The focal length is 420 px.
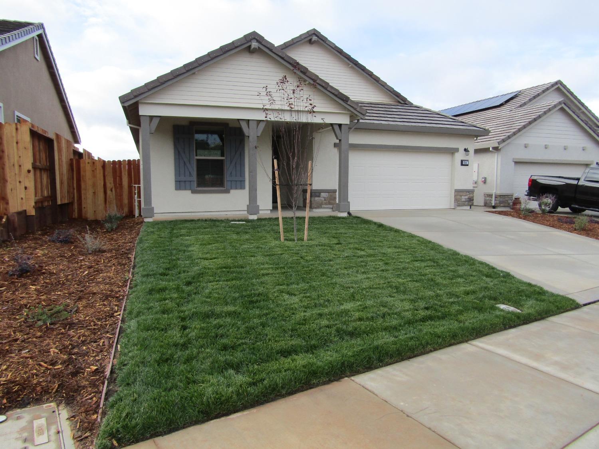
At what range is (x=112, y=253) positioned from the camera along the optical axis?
735 cm

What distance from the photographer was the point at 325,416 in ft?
9.53

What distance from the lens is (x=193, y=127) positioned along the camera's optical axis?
1192 cm

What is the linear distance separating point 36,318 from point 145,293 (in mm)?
1121

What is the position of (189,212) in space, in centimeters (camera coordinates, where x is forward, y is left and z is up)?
(1218, 316, 33)

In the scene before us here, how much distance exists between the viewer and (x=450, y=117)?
15781mm

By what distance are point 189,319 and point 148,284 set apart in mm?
1289

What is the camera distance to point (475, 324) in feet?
15.0

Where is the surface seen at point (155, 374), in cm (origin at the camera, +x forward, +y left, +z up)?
(326, 110, -116)

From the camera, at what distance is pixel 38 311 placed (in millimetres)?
4434

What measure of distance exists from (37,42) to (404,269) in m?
15.8

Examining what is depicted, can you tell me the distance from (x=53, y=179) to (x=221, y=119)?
4.51 metres

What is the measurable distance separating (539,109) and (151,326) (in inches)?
751

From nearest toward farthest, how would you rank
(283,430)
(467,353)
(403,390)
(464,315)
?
(283,430)
(403,390)
(467,353)
(464,315)

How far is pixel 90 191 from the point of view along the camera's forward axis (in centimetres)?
1269

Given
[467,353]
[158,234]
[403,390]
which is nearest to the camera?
[403,390]

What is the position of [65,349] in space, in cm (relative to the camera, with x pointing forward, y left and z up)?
(380, 210, -112)

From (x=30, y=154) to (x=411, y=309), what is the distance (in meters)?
7.90

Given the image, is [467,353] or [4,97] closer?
[467,353]

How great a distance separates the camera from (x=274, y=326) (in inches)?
168

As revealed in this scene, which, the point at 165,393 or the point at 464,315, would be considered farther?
the point at 464,315

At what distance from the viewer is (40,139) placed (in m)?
9.82

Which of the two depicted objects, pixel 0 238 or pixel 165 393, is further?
pixel 0 238
